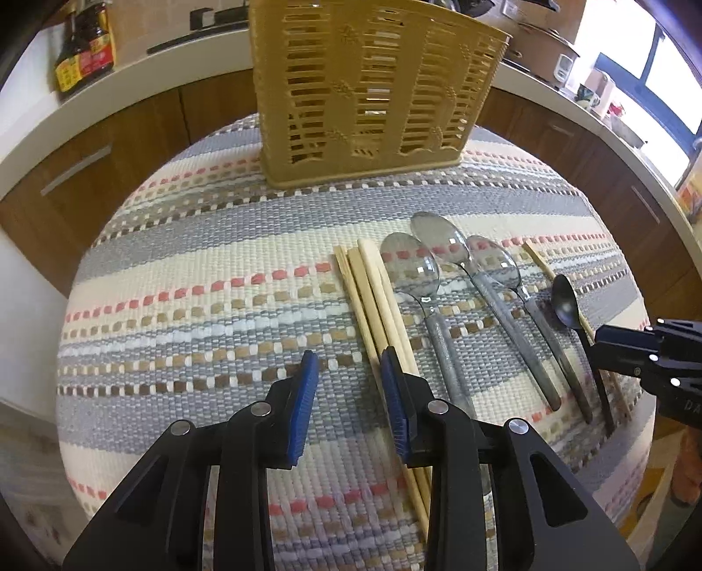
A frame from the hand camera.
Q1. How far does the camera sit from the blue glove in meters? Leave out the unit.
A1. Can't see any blue glove

Q2. Is there a tan slotted utensil basket in this image?
A2. Yes

Q3. Can the camera see the striped woven cloth right now?
A3. Yes

